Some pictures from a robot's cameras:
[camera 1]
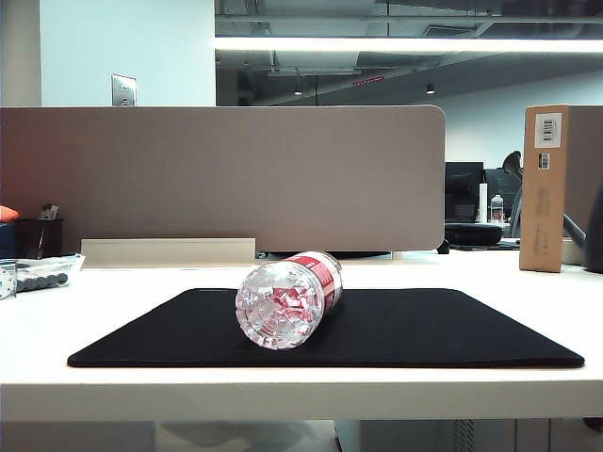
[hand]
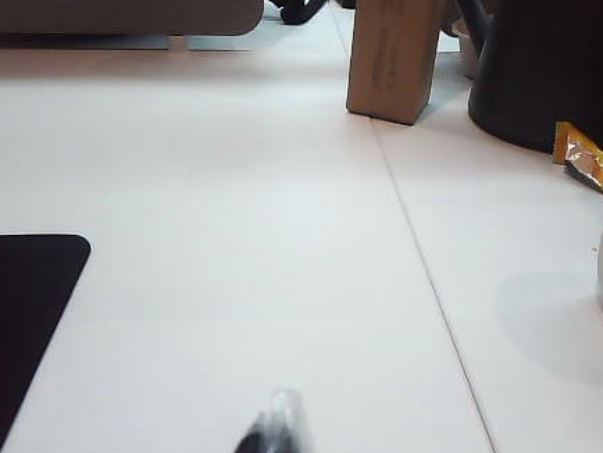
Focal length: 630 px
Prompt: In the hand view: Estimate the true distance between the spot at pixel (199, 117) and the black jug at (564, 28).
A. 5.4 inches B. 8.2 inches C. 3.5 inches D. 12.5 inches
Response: D. 12.5 inches

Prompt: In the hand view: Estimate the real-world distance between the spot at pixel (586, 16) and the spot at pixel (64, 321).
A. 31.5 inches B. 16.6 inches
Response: B. 16.6 inches

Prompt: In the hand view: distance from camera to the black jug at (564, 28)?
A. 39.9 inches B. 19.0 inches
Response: B. 19.0 inches

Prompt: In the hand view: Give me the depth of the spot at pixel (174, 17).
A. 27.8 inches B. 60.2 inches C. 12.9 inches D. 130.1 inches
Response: A. 27.8 inches

